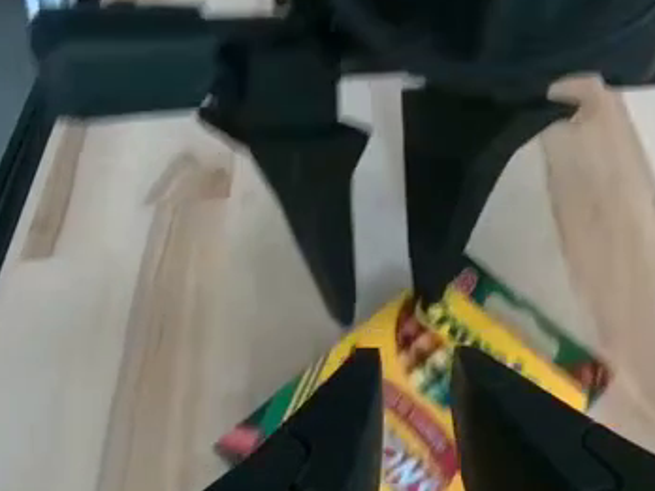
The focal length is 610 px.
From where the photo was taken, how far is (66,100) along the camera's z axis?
12.8 centimetres

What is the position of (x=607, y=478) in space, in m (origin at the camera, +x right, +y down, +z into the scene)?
(0.028, 0.024, 0.059)

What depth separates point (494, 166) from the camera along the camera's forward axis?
189 mm

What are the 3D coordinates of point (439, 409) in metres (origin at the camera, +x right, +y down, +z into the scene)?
(0.036, 0.053, 0.194)

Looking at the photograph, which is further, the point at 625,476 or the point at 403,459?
the point at 403,459

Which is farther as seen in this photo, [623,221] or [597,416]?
[623,221]

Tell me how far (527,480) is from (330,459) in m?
0.023

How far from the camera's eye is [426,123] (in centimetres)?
20.4

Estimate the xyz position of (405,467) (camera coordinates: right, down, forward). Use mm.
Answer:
(25, 69, 188)

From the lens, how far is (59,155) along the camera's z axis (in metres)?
0.305

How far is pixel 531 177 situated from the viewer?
25.1cm

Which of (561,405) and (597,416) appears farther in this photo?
(597,416)

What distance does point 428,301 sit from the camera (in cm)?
21.4

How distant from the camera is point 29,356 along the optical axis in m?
0.239

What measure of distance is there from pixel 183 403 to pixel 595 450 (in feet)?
0.572

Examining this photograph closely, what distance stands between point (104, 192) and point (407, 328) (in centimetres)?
15.6

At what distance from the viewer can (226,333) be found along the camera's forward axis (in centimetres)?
23.1

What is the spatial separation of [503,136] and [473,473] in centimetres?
11.7

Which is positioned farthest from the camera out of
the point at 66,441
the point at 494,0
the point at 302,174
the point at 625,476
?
the point at 66,441

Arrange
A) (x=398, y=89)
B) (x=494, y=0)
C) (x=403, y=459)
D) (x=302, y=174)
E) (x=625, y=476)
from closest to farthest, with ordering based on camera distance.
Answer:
(x=625, y=476), (x=494, y=0), (x=302, y=174), (x=403, y=459), (x=398, y=89)

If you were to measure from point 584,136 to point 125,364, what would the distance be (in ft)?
0.684

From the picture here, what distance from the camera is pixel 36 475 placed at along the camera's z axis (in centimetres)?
21.0

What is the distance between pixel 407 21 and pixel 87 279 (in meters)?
0.176
